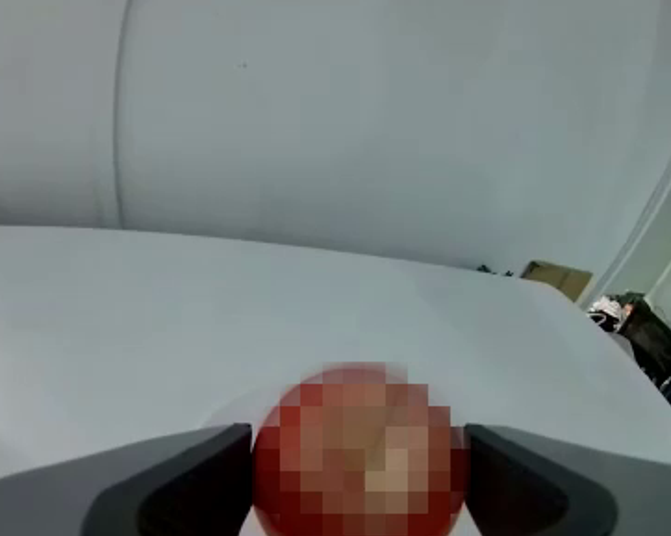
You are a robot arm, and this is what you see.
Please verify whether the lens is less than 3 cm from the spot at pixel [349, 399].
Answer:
No.
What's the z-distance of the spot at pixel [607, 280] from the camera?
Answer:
Approx. 107.6 cm.
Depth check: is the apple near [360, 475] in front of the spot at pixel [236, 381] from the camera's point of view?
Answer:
Yes.
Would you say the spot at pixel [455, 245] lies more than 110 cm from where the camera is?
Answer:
No.
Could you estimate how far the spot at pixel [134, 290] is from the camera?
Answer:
Approx. 23.8 cm.
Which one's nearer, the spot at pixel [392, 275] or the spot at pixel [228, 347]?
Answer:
The spot at pixel [228, 347].
